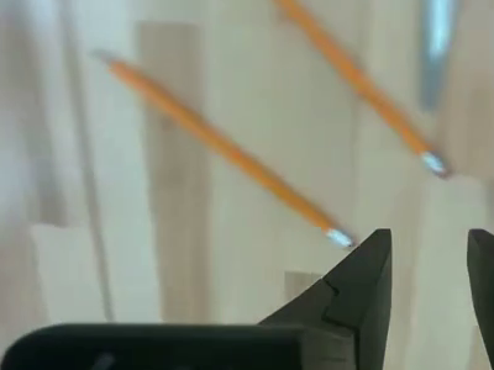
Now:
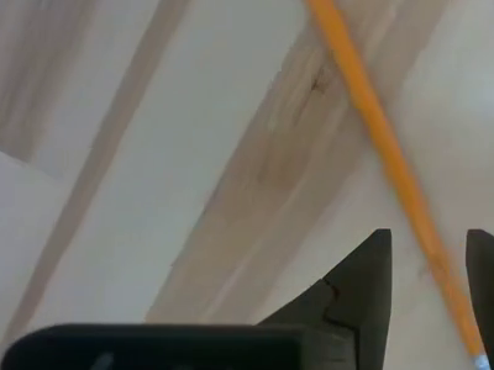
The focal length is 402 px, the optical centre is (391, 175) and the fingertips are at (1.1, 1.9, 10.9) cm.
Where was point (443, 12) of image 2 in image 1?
[201, 59]
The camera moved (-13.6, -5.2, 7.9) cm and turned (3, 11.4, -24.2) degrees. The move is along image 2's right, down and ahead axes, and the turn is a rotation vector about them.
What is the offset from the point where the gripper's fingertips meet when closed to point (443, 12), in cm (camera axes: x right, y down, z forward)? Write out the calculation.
In image 1: (201, 59)
Lens distortion: small
With the camera's turn undone = (201, 59) rotated by (-3, -11.4, 24.2) degrees = (169, -21)
Parallax in x = 169 - 443 = -274 px
Pixels from centre = 169 - 391 = -222 px
Depth = (focal length * move right - pixels from centre * move ahead) / parallax = (402 * (-13.6) - (-222) * 7.9) / (-274) = (-5467.2 - (-1753.8)) / (-274) = -3713.4 / (-274) = 13.6 cm
Right of the camera = (x - centre x) * depth / focal length = (443 - 391) * 13.6 / 402 = 1.8 cm
Down from the camera = (y - centre y) * depth / focal length = (12 - 175) * 13.6 / 402 = -5.5 cm
From the fingertips = (right, down, depth) - fingertips = (1.8, -5.5, 13.6) - (1.1, 1.9, 10.9) = (0.7, -7.4, 2.7) cm
Between the fingers? no
